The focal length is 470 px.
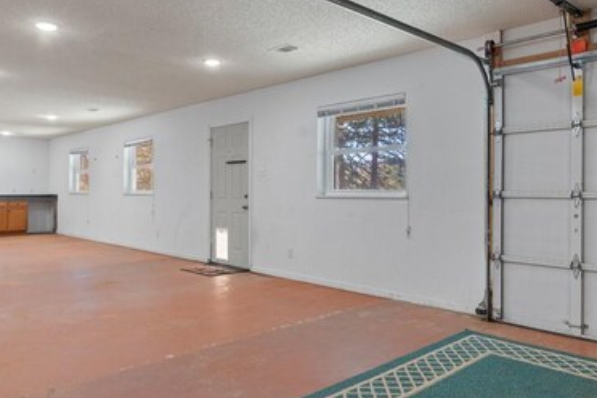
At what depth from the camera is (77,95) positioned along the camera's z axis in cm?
711

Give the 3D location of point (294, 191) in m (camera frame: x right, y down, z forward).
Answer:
(-0.05, -0.10, 6.16)

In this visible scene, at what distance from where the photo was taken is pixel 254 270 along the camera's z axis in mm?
6796

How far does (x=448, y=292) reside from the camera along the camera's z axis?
460 cm

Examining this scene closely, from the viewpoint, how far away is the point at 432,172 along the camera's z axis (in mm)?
4699

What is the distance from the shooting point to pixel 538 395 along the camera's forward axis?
2.70 m

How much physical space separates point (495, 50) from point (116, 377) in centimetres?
399

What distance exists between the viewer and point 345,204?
555 cm

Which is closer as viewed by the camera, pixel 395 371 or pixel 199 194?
pixel 395 371

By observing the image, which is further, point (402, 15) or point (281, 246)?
point (281, 246)

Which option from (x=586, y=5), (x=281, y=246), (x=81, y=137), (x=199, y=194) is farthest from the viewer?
(x=81, y=137)

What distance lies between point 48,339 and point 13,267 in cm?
419

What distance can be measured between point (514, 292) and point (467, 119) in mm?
1629

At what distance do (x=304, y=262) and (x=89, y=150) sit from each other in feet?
24.0

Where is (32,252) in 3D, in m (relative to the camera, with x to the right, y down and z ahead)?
(-4.97, 0.99, 8.83)

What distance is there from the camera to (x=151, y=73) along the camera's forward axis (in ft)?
18.8

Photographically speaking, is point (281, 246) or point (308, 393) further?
point (281, 246)

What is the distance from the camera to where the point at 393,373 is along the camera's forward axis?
119 inches

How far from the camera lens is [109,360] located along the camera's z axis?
3.27m

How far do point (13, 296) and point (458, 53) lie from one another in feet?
17.5

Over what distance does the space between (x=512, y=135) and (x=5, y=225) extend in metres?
12.3

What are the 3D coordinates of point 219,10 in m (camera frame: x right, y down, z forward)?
(-0.64, -1.53, 3.73)

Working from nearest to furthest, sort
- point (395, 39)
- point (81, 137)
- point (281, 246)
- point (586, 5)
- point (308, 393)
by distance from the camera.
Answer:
point (308, 393) → point (586, 5) → point (395, 39) → point (281, 246) → point (81, 137)
